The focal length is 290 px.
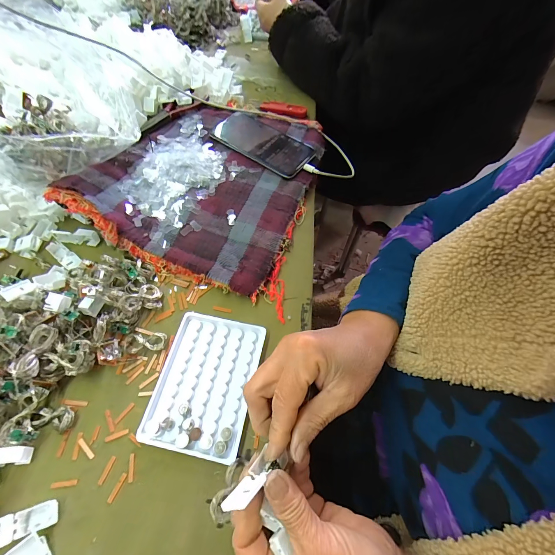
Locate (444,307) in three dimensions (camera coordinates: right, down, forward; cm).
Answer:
(12.8, 2.3, 22.0)

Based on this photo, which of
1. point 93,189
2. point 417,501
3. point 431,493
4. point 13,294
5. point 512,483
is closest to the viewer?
point 512,483

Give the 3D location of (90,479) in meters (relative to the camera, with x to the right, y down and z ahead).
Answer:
(-0.165, 0.178, 0.254)

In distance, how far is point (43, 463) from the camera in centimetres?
26.0

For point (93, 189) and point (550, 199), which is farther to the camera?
point (93, 189)

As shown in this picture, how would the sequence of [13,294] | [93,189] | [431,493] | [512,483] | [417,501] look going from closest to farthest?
[512,483]
[431,493]
[417,501]
[13,294]
[93,189]

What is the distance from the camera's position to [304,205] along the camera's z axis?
41.0cm

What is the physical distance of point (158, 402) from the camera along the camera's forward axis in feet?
0.924

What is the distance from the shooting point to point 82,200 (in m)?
0.340

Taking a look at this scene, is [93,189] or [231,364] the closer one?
[231,364]

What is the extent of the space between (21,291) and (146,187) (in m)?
0.191

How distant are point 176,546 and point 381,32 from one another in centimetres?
72.8

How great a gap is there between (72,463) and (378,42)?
71.4 centimetres

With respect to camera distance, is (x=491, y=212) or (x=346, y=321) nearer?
(x=491, y=212)

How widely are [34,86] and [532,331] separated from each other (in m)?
0.806

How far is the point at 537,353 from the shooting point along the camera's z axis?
0.577ft

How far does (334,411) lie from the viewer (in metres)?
0.208

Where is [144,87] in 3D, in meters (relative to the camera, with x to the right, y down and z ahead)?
(-0.225, -0.322, 0.488)

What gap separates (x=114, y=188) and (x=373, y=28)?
49.6 centimetres

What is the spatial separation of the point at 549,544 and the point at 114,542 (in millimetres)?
299

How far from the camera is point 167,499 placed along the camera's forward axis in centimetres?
24.8

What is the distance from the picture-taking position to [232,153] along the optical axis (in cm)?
44.6

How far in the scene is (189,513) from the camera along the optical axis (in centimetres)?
24.4
